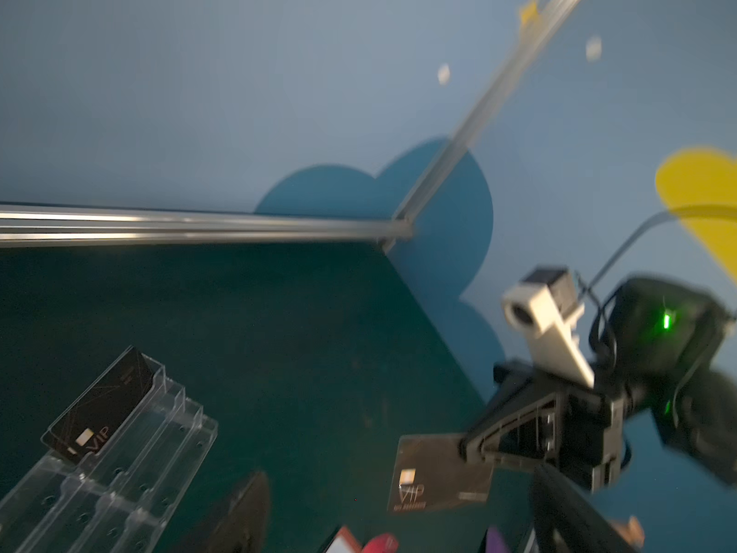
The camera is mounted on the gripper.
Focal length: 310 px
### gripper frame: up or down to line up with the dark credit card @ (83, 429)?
Down.

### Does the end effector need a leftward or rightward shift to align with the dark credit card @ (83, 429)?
Left.

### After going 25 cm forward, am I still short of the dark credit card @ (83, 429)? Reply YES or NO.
NO.

